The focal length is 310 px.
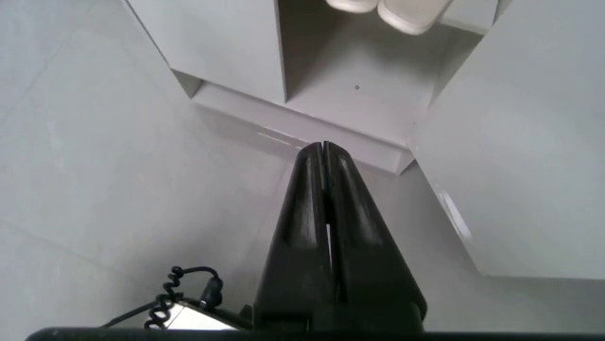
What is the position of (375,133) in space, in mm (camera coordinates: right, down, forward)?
(146, -72, 605)

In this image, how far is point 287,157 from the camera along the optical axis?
72.5 cm

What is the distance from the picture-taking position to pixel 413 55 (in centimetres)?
64.3

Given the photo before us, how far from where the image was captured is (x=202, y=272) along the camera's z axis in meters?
0.660

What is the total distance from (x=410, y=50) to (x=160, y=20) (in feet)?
1.633

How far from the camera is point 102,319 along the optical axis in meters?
0.649

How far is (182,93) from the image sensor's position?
79.9cm

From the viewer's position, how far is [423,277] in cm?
63.6

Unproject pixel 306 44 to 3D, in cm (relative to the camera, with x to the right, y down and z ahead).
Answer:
(1.2, -27.4, 67.4)

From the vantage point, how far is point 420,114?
60.7 centimetres

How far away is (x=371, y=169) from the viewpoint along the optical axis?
0.711m
